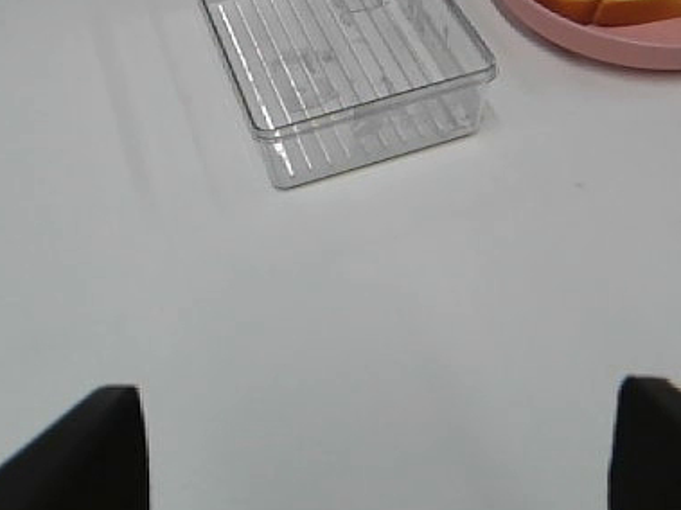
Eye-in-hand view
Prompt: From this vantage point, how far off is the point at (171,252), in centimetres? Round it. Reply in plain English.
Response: The depth of the point at (171,252) is 45 cm.

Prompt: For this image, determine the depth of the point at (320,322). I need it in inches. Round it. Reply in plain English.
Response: The point at (320,322) sits 17 in from the camera.

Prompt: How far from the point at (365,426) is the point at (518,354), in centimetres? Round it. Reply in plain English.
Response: From the point at (518,354) to the point at (365,426) it is 8 cm.

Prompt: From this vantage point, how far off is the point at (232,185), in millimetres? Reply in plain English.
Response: The depth of the point at (232,185) is 480 mm.

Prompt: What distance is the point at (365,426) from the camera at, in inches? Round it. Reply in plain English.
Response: The distance between the lens and the point at (365,426) is 15 in.

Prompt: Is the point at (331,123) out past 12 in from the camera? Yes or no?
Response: Yes

